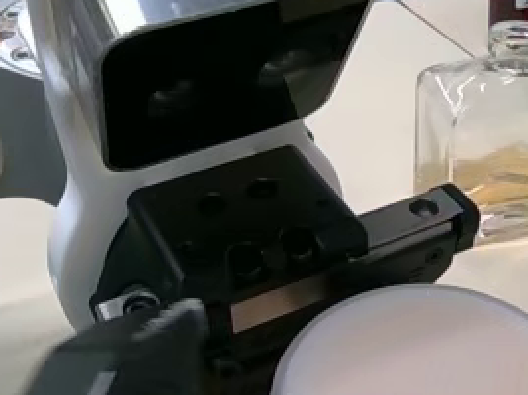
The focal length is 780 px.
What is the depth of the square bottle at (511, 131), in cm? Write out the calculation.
Real size ≈ 11.7 cm
Edge pixels: (508, 240), (515, 21)
Size in the image = √((515 - 508)² + (240 - 21)²) = 219 px
Depth = focal length · real size / size in the image = 780 · 11.7 / 219 = 41.7 cm
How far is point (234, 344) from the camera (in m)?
0.131
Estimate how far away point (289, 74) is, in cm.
12.9
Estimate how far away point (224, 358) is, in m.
0.132
